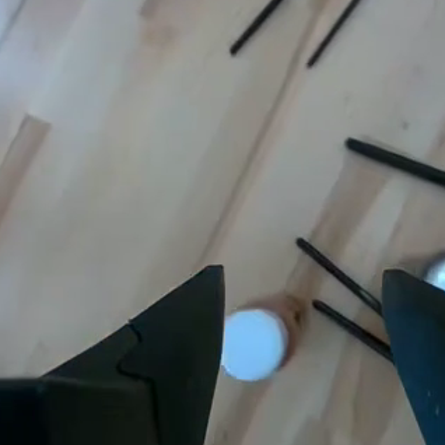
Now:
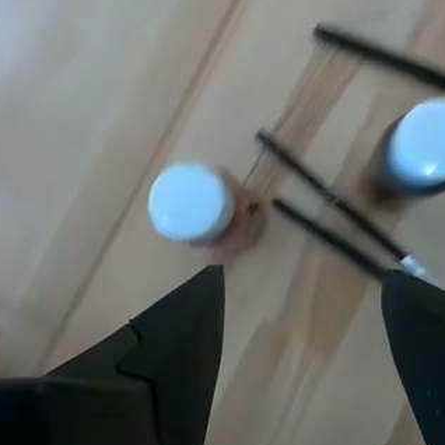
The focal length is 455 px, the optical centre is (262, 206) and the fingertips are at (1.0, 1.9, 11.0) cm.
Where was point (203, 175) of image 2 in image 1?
[264, 320]
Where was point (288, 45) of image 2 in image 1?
[322, 155]
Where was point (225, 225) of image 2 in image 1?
[282, 356]
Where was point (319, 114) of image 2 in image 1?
[353, 219]
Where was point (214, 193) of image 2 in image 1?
[274, 336]
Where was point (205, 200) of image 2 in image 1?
[267, 345]
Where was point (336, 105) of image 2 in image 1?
[369, 212]
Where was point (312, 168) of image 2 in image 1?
[348, 272]
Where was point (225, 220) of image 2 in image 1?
[282, 352]
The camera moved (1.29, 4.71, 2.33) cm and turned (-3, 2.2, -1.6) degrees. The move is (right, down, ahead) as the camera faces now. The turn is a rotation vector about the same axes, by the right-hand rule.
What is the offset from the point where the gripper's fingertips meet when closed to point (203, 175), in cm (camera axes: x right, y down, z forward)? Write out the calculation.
Match in image 1: (264, 320)
Lens distortion: small
Corrected for the turn = (264, 320) rotated by (3, -2.2, 1.6) degrees = (244, 295)
Parallax in y = 295 − 175 = 120 px
Pixels from centre = 295 − 206 = 89 px
Depth = (focal length × move down − pixels from centre × move ahead) ÷ parallax = (455 × 4.71 − 89 × 2.33) ÷ 120 = (2143.05 − 207.37) ÷ 120 = 1935.68 ÷ 120 = 16.1 cm
Right of the camera = (x − centre x) × depth ÷ focal length = (203 − 262) × 16.1 ÷ 455 = -2.1 cm
Down from the camera = (y − centre y) × depth ÷ focal length = (175 − 206) × 16.1 ÷ 455 = -1.1 cm
From the fingertips = (right, down, depth) − fingertips = (-2.1, -1.1, 16.1) − (1.0, 1.9, 11.0) = (-3.1, -3.0, 5.1) cm
Between the fingers? no
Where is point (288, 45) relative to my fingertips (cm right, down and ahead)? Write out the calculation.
Match in image 1: (322, 155)
Lens distortion: small
Corrected for the turn = (322, 155) rotated by (3, -2.2, 1.6) degrees = (306, 132)
Parallax in y = 132 − 45 = 87 px
Pixels from centre = 132 − 206 = -74 px
Depth = (focal length × move down − pixels from centre × move ahead) ÷ parallax = (455 × 4.71 − (-74) × 2.33) ÷ 87 = (2143.05 − (-172.42)) ÷ 87 = 2315.47 ÷ 87 = 26.6 cm
Right of the camera = (x − centre x) × depth ÷ focal length = (288 − 262) × 26.6 ÷ 455 = 1.5 cm
Down from the camera = (y − centre y) × depth ÷ focal length = (45 − 206) × 26.6 ÷ 455 = -9.4 cm
From the fingertips = (right, down, depth) − fingertips = (1.5, -9.4, 26.6) − (1.0, 1.9, 11.0) = (0.5, -11.3, 15.6) cm
Between the fingers? no
